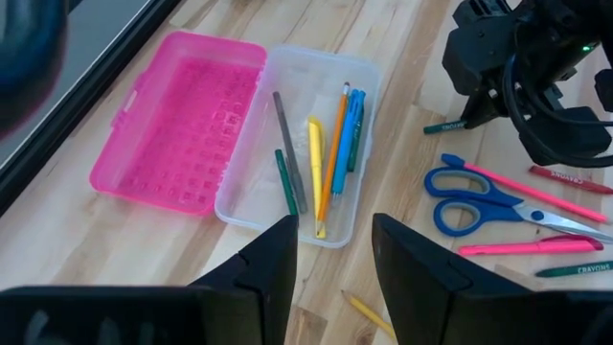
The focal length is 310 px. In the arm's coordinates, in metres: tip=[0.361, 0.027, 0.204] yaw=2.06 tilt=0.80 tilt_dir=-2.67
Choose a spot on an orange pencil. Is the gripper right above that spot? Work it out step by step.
Orange pencil: at (327, 191)
Spot straight below the gripper: (315, 290)
Error right in the image ≈ 0.012 m
Error up in the image ≈ 0.095 m
Image right, in the arm's axes = (cos(yaw), sin(yaw)) = (cos(2.06), sin(2.06)) = (-0.470, 0.883)
Image up, in the arm's axes = (-sin(yaw), cos(yaw)) = (-0.883, -0.470)
Move = error right · image right + error up · image up = 0.012 · (-0.470, 0.883) + 0.095 · (-0.883, -0.470) = (-0.090, -0.034) m
Target = tip + move = (0.361, 0.027) + (-0.090, -0.034) = (0.271, -0.007) m
Length of the move = √((-0.090)² + (-0.034)²) = 0.096 m
Lined up (within 0.02 m)? 0.096 ≥ 0.02, so no
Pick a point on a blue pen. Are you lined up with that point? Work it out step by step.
Blue pen: at (354, 99)
Spot straight below the gripper: (315, 290)
Error right in the image ≈ 0.046 m
Error up in the image ≈ 0.208 m
Image right, in the arm's axes = (cos(yaw), sin(yaw)) = (cos(2.06), sin(2.06)) = (-0.470, 0.883)
Image up, in the arm's axes = (-sin(yaw), cos(yaw)) = (-0.883, -0.470)
Move = error right · image right + error up · image up = 0.046 · (-0.470, 0.883) + 0.208 · (-0.883, -0.470) = (-0.205, -0.057) m
Target = tip + move = (0.361, 0.027) + (-0.205, -0.057) = (0.156, -0.030) m
Length of the move = √((-0.205)² + (-0.057)²) = 0.213 m
Lined up (within 0.02 m)? 0.213 ≥ 0.02, so no
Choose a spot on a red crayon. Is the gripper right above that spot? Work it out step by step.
Red crayon: at (569, 180)
Spot straight below the gripper: (315, 290)
Error right in the image ≈ 0.276 m
Error up in the image ≈ 0.112 m
Image right, in the arm's axes = (cos(yaw), sin(yaw)) = (cos(2.06), sin(2.06)) = (-0.470, 0.883)
Image up, in the arm's axes = (-sin(yaw), cos(yaw)) = (-0.883, -0.470)
Move = error right · image right + error up · image up = 0.276 · (-0.470, 0.883) + 0.112 · (-0.883, -0.470) = (-0.229, 0.191) m
Target = tip + move = (0.361, 0.027) + (-0.229, 0.191) = (0.132, 0.218) m
Length of the move = √((-0.229)² + 0.191²) = 0.298 m
Lined up (within 0.02 m)? 0.298 ≥ 0.02, so no
